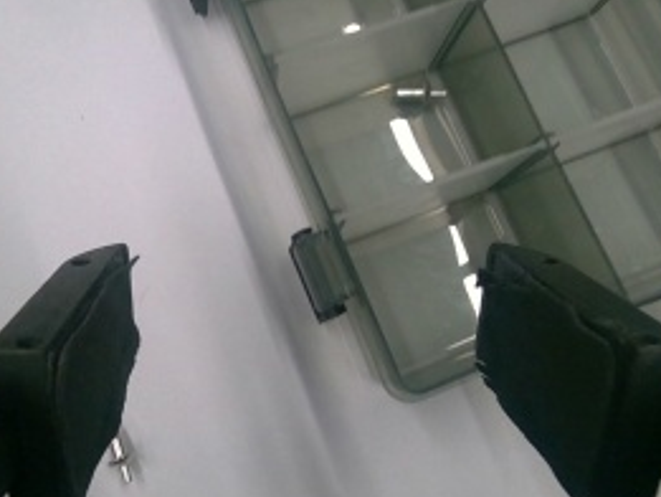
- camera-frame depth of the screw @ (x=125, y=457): 17 cm
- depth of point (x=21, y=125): 18 cm
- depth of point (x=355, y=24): 21 cm
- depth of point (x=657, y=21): 22 cm
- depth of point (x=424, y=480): 18 cm
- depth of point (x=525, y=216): 18 cm
